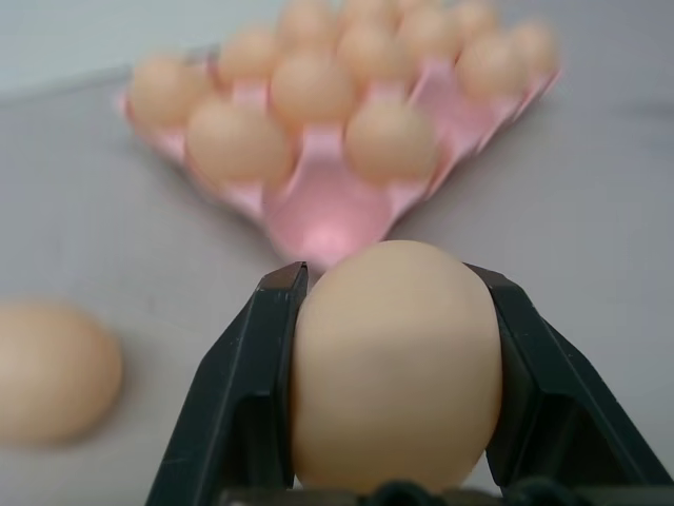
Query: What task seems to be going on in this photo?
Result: A gripper is holding an egg near a pink tray, apparently to place it in an empty slot.
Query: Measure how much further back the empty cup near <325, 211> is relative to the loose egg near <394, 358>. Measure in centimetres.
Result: 11.1
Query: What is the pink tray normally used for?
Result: It is normally used for holding and protecting eggs.
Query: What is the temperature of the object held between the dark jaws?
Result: I can't tell its temperature from a photo.
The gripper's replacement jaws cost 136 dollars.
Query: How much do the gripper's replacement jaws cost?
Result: 136 dollars
